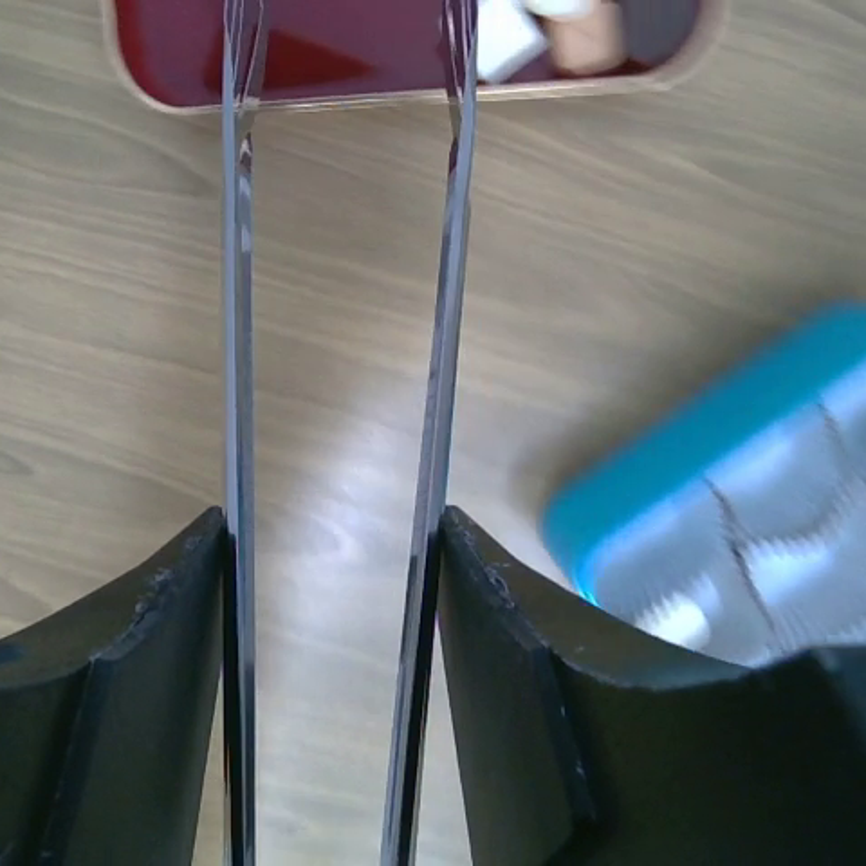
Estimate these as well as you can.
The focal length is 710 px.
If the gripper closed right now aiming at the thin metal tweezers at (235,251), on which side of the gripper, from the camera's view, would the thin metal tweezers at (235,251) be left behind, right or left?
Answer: Left
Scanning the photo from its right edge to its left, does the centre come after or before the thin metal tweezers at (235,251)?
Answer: Before
